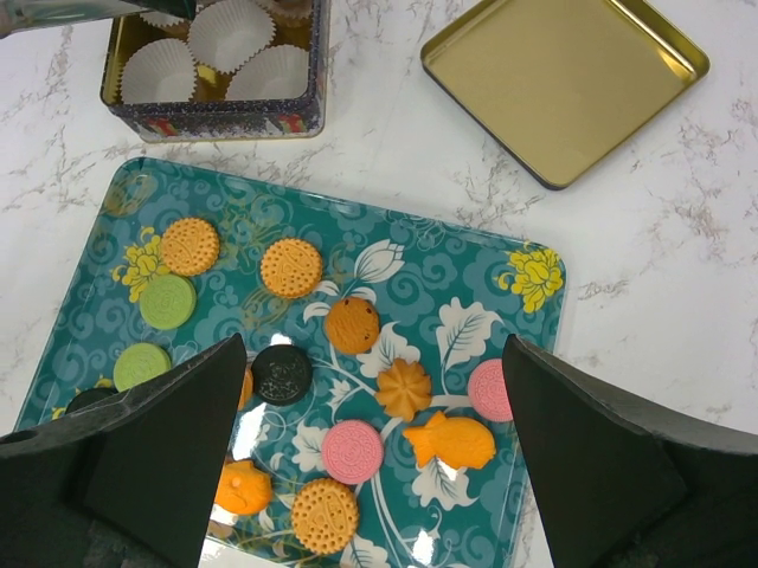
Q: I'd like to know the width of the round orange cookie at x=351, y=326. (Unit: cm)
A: About 4 cm.
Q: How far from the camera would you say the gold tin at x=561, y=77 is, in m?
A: Maybe 0.39 m.
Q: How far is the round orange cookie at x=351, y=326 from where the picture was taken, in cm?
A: The depth is 35 cm.
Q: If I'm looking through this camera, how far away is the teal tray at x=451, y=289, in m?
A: 0.36 m or so.
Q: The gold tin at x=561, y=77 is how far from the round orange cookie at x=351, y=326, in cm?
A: approx 27 cm
